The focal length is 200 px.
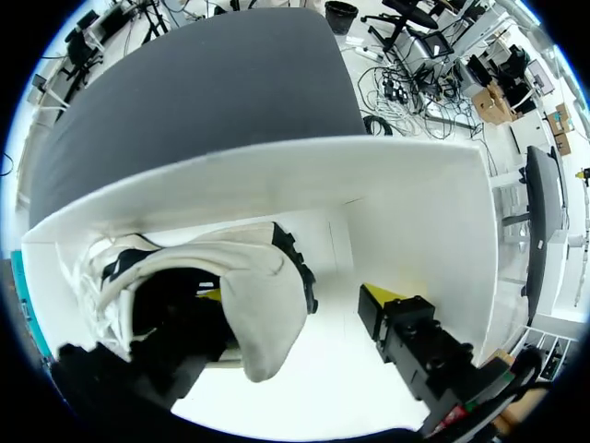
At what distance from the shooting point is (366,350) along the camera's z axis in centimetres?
16.5

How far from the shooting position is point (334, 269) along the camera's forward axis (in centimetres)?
16.9

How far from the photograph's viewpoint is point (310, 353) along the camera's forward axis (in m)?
0.163

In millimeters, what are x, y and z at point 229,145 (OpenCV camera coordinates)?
(-71, -69, 173)

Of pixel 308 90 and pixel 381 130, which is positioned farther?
pixel 381 130

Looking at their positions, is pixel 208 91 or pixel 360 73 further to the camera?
pixel 360 73

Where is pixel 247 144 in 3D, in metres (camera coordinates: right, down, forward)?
(-0.052, -0.068, 0.174)

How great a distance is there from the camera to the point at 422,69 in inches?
33.59

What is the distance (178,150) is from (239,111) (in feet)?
0.255

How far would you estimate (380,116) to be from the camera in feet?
3.357

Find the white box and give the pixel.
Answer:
(406, 202)

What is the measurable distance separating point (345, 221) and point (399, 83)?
144.5cm

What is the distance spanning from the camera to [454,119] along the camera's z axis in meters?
0.986

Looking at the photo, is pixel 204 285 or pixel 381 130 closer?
pixel 204 285

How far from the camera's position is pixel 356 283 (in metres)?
0.170

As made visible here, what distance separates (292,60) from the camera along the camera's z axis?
185mm

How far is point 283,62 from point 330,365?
0.358m

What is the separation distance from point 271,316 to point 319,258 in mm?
106

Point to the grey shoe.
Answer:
(250,310)
